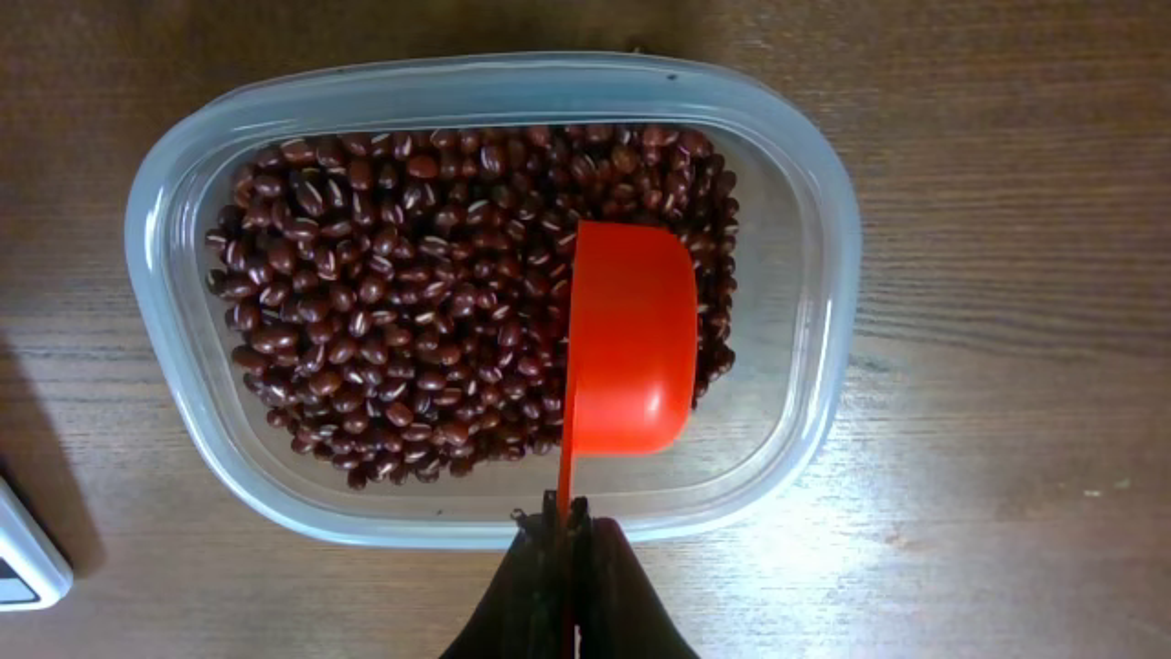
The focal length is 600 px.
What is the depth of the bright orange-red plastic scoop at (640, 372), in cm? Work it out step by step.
True size ≈ 2.8 cm
Endpoints: (568, 368), (693, 376)
Apparent size = √((693 - 568)² + (376 - 368)²) = 125 px
Distance from the camera = focal length · true size / apparent size = 600 · 2.8 / 125 = 13.4 cm
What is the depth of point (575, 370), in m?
0.125
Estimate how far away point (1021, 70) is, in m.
0.181
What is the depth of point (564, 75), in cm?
11.5
